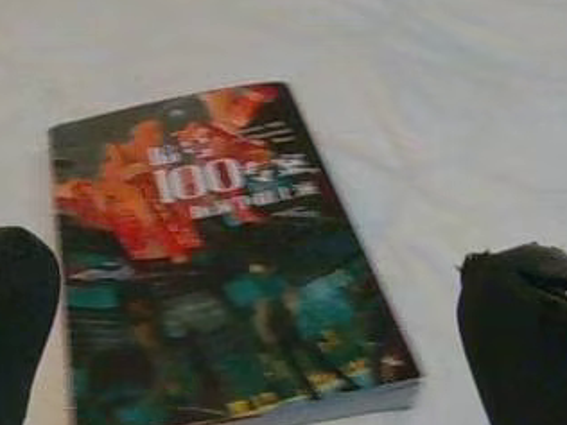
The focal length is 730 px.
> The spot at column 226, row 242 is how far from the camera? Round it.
Roughly 33 centimeters
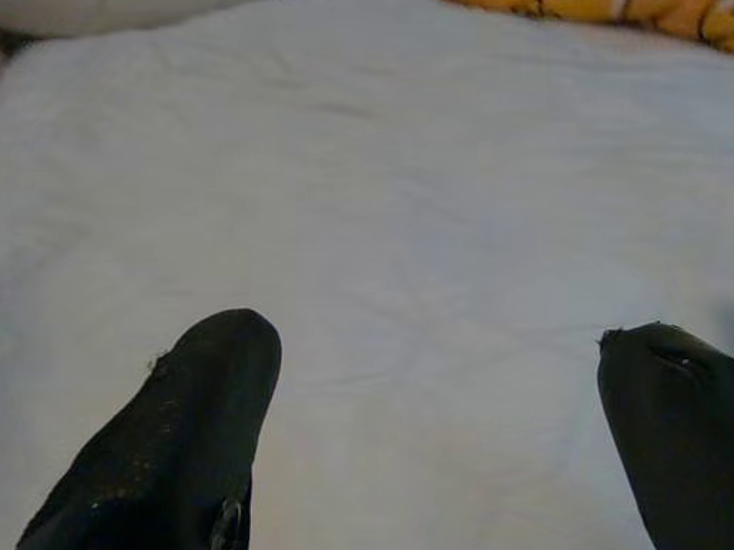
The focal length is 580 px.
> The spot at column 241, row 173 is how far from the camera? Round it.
Roughly 58 centimeters
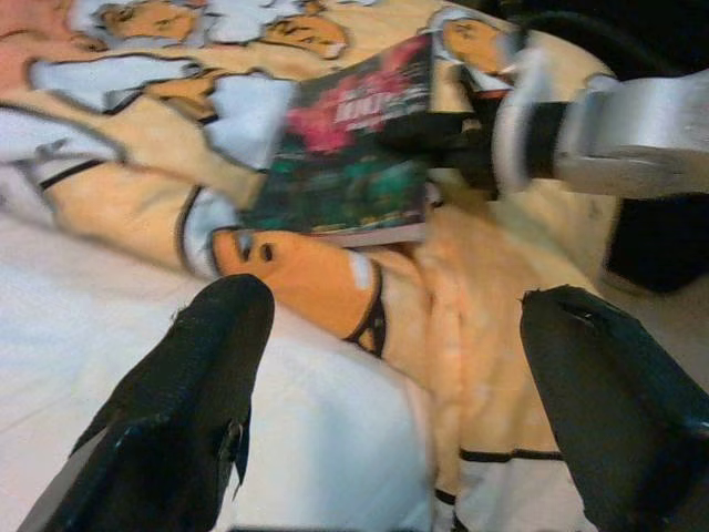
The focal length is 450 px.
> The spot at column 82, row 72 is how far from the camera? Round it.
Roughly 35 centimeters
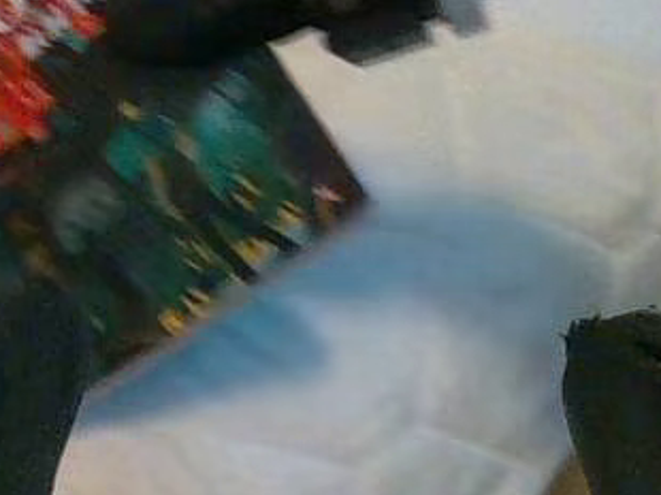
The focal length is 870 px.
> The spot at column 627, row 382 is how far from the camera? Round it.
Roughly 9 centimeters
